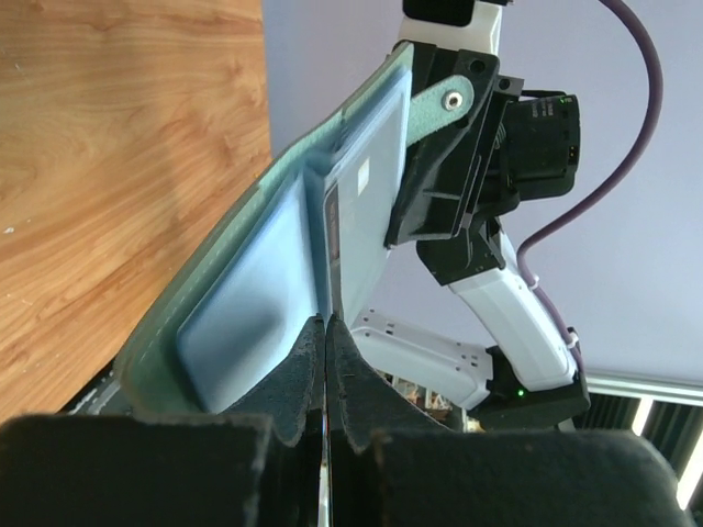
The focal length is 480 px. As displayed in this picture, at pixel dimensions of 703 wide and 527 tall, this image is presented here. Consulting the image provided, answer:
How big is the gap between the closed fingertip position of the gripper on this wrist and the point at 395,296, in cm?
71.7

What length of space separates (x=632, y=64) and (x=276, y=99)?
496 millimetres

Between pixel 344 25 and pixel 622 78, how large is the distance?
1.261ft

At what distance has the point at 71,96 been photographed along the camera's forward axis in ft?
1.052

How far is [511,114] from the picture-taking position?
329mm

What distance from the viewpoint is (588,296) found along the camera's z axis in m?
0.792

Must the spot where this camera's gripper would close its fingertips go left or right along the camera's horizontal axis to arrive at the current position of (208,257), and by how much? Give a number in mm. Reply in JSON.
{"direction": "left", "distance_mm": 24}

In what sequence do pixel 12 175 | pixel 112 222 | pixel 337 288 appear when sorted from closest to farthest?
1. pixel 337 288
2. pixel 12 175
3. pixel 112 222

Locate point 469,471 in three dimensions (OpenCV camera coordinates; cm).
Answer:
(0.8, 1.4, 3.2)

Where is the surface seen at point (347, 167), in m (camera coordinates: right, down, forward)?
(-0.001, -0.030, 0.147)

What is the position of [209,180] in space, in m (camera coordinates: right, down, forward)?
(-0.163, -0.095, 0.536)

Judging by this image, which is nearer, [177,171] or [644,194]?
[177,171]

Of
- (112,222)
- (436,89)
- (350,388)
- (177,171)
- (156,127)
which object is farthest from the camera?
(177,171)

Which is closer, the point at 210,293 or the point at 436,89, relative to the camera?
the point at 210,293

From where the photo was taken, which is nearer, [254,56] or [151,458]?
[151,458]

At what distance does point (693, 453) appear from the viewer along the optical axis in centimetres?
295.8

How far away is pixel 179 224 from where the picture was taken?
478 millimetres

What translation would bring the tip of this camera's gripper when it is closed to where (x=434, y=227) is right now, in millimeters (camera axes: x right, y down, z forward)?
(55, -39, 124)

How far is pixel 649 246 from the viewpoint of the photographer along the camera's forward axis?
29.10 inches

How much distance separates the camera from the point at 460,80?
0.794 ft

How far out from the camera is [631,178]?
702 mm

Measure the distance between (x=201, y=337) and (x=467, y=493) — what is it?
8.2 cm

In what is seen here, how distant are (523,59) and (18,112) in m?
0.610

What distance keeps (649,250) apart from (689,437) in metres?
2.957

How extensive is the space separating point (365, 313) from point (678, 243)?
1.708ft

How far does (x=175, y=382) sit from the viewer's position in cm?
10.0

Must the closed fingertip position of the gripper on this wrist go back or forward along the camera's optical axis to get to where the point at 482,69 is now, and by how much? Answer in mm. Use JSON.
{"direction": "forward", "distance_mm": 105}
